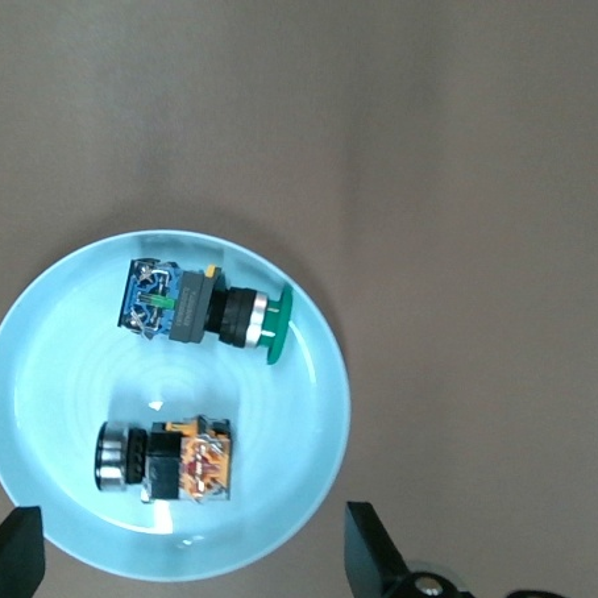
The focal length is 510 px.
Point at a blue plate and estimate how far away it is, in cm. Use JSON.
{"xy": [61, 382], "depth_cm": 27.1}
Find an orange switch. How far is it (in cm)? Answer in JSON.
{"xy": [175, 461], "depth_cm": 24.9}
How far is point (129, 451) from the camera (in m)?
0.250
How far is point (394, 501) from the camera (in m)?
0.286
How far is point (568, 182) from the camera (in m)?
0.258
